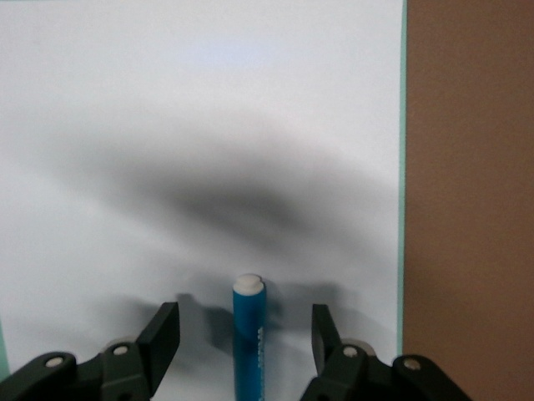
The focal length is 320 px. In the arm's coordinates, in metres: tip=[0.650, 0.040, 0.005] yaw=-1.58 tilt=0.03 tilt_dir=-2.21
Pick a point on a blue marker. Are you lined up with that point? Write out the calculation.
Blue marker: at (249, 339)
Spot straight below the gripper: (247, 319)
Offset right in the picture ≈ 0.001 m
Offset up in the picture ≈ -0.006 m
Picture right, in the arm's axes = (cos(yaw), sin(yaw)) = (cos(-1.58), sin(-1.58)) = (-0.009, -1.000)
Picture up, in the arm's axes = (-sin(yaw), cos(yaw)) = (1.000, -0.009)
Move = offset right * picture right + offset up * picture up = 0.001 * (-0.009, -1.000) + (-0.006) * (1.000, -0.009) = (-0.006, -0.001) m
Target = tip + move = (0.650, 0.040) + (-0.006, -0.001) = (0.644, 0.039) m
Distance to move = sqrt((-0.006)^2 + (-0.001)^2) = 0.006 m
Lined up (within 0.02 m)? 0.006 < 0.02, so yes
